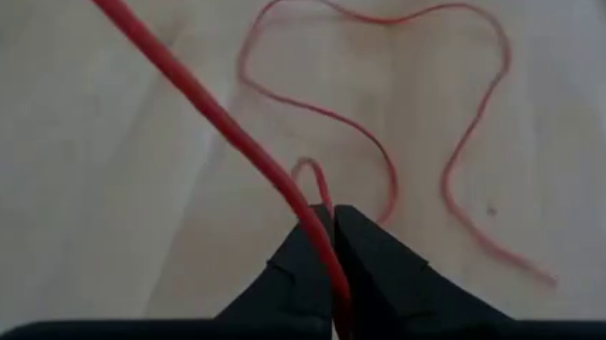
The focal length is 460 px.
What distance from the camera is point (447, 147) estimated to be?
0.815 ft

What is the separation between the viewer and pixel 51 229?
19.4cm

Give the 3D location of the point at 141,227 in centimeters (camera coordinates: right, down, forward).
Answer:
(-7.1, 2.5, 20.0)

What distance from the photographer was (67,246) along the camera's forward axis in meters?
0.192

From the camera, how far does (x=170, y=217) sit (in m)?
0.205

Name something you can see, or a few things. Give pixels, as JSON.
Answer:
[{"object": "thin red wire", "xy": [394, 186]}]

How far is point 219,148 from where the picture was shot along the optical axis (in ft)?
0.746

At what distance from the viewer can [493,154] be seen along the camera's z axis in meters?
0.250

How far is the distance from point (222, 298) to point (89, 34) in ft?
0.558

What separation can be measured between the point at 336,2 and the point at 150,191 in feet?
0.578

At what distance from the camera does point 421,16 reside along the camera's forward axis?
0.994 feet

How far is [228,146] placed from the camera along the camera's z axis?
22.9cm

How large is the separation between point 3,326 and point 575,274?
0.806 feet

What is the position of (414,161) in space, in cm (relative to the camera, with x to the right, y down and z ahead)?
(5.8, -0.5, 24.0)

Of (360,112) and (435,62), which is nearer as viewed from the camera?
(360,112)

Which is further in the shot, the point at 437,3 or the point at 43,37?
the point at 437,3

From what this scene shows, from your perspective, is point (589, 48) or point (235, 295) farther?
point (589, 48)

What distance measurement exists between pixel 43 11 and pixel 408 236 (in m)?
0.240
